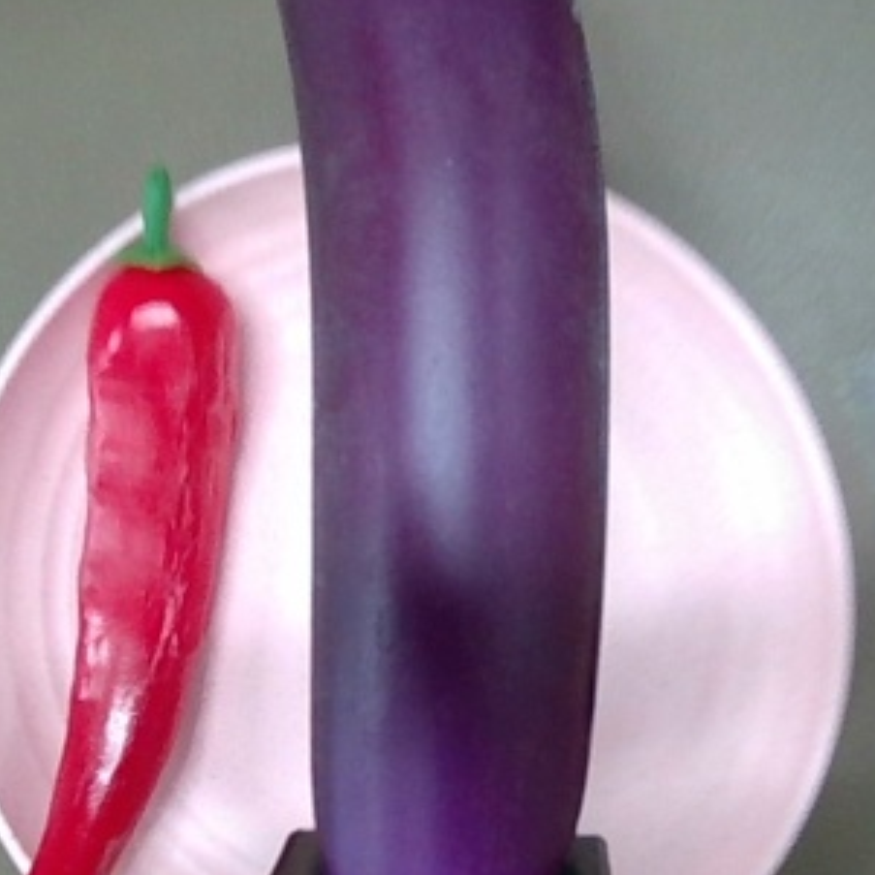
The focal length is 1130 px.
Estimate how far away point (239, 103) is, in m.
0.27
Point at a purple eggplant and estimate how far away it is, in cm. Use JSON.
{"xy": [443, 103], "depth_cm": 10.8}
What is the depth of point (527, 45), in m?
0.11
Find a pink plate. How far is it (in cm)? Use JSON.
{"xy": [728, 620], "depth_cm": 24.3}
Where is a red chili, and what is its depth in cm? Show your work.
Location: (161, 350)
Edge pixels: (79, 577), (210, 599)
Size in pixels = √((210 − 79)² + (599 − 577)²) = 133 px
Real size ≈ 2.9 cm
Distance from the camera = focal length × real size / size in pixels = 1130 × 2.9 / 133 = 24.6 cm
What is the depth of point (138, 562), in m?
0.25
